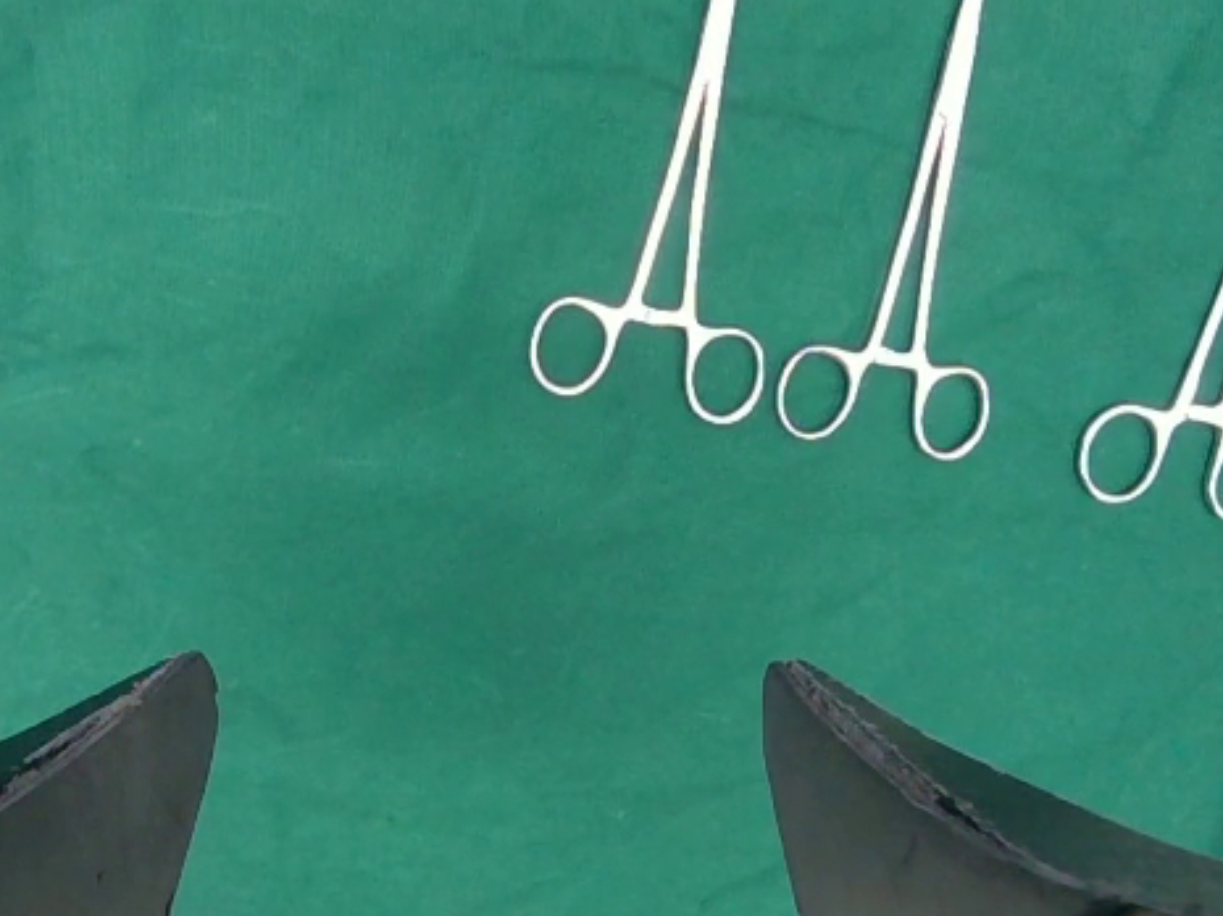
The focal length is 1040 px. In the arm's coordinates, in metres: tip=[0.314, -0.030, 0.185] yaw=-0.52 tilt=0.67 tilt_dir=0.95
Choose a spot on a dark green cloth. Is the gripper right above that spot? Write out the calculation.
Dark green cloth: at (130, 251)
Where the gripper would land: (474, 497)
Error right in the image ≈ -0.096 m
Error up in the image ≈ 0.072 m
Image right, in the arm's axes = (cos(yaw), sin(yaw)) = (cos(-0.52), sin(-0.52)) = (0.868, -0.497)
Image up, in the arm's axes = (-sin(yaw), cos(yaw)) = (0.497, 0.868)
Move = error right × image right + error up × image up = -0.096 × (0.868, -0.497) + 0.072 × (0.497, 0.868) = (-0.048, 0.110) m
Target = tip + move = (0.314, -0.030) + (-0.048, 0.110) = (0.266, 0.080) m
Length of the move = √((-0.048)² + 0.110²) = 0.120 m
Lined up (within 0.02 m)? 0.120 ≥ 0.02, so no
